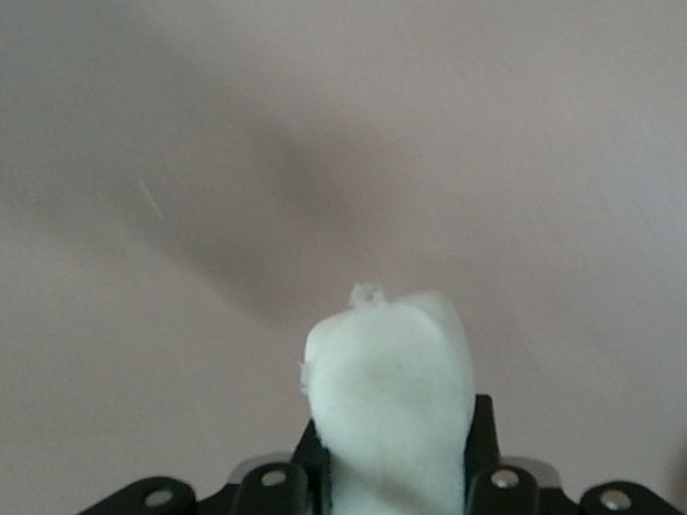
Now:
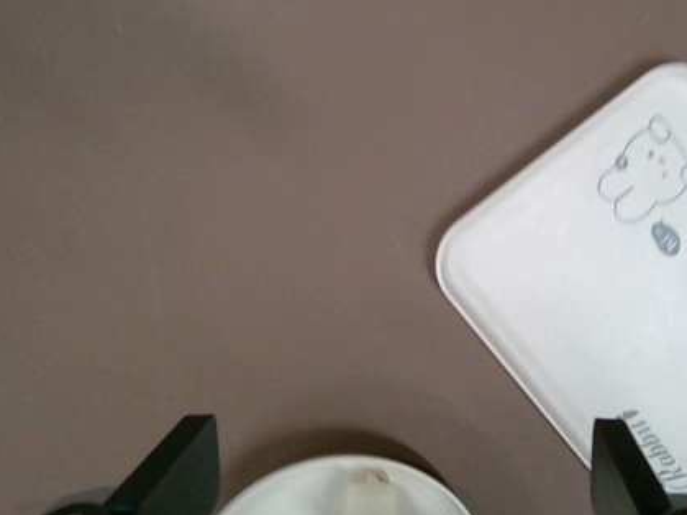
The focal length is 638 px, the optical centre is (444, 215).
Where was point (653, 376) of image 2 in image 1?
out of view
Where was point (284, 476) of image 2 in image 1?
out of view
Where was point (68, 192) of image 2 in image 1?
[113, 465]
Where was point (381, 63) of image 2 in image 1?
[609, 225]
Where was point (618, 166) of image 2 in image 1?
out of view
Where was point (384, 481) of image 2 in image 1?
out of view
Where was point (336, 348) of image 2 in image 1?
out of view
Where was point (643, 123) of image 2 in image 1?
out of view
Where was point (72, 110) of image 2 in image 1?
[103, 349]
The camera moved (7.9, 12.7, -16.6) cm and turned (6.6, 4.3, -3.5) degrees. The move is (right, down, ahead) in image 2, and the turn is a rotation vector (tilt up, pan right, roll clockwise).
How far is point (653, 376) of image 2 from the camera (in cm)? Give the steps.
Match in image 1: out of view, so can't triangulate
Depth by eye ≈ 45.3 cm
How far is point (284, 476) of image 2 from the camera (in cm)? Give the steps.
Match in image 1: out of view, so can't triangulate
Depth by eye ≈ 41.2 cm
